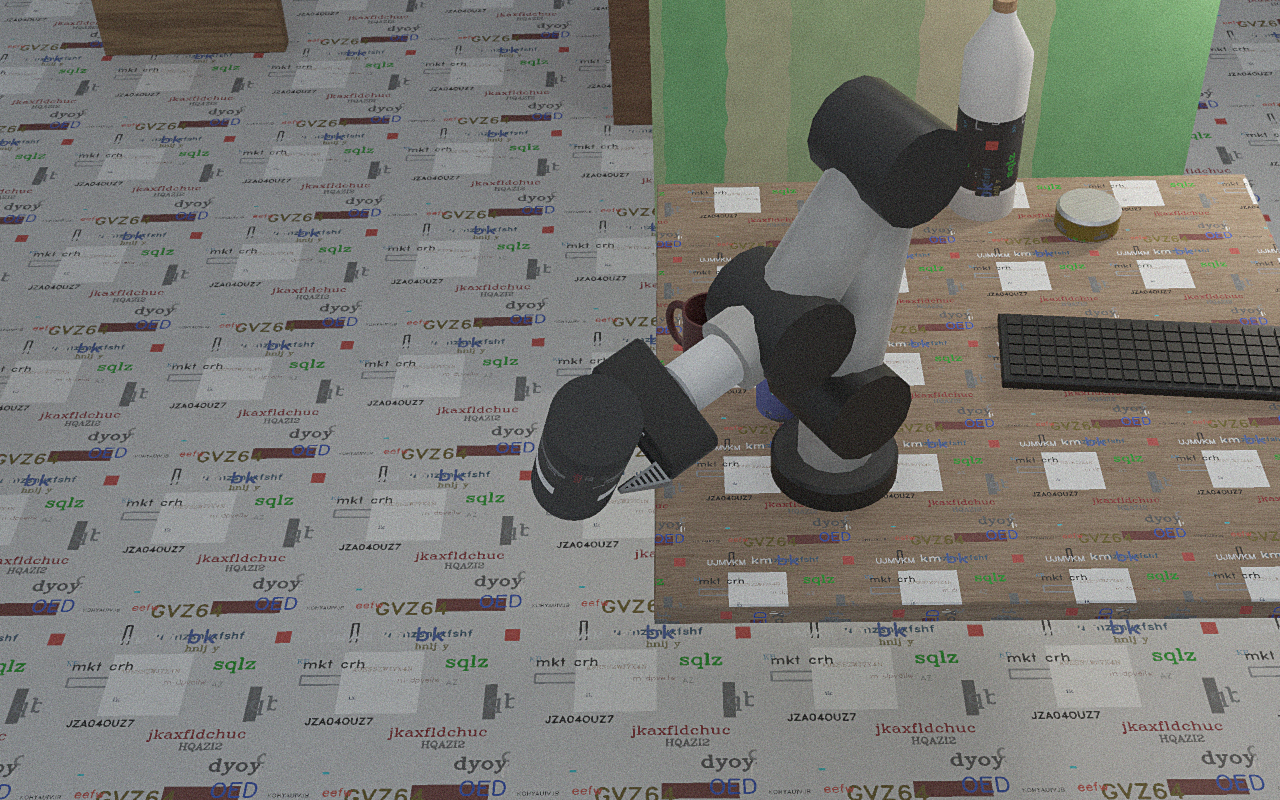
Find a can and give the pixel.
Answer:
(1087,215)

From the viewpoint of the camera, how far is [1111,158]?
8.908 feet

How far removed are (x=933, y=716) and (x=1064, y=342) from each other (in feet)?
2.212

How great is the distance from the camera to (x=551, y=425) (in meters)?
1.583

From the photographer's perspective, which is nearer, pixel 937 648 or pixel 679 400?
pixel 679 400

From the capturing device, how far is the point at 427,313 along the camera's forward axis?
3.263 m

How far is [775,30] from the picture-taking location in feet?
8.444

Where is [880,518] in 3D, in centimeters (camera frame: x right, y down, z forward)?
(26.6, 13.1, 191.9)

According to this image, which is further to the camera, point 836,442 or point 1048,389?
point 1048,389

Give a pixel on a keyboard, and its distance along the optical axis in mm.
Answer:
(1140, 357), 2087 mm

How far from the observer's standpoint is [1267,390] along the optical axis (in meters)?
2.040

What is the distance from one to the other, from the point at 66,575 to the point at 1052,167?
1.697 m

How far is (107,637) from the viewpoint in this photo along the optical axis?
8.788ft

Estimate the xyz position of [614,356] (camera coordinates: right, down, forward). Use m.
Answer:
(-0.026, -0.044, 1.755)

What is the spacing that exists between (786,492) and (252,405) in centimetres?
142.4

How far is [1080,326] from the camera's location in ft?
7.001

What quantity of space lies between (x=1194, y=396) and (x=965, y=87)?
0.496 m

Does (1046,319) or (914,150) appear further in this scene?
(1046,319)

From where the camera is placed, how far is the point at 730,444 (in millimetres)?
2017
